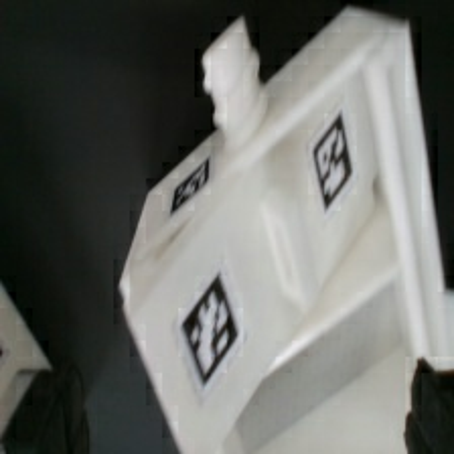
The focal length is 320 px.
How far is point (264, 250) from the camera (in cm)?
14.4
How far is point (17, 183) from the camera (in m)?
0.180
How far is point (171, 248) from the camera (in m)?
0.133
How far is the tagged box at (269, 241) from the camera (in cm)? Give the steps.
True span: about 13.2 cm
Edges: (129, 257), (437, 223)
Apparent span = sqrt((437 - 129)^2 + (257 - 223)^2) = 310 px
Distance = focal length * true span / apparent span = 320 * 13.2 / 310 = 13.6 cm
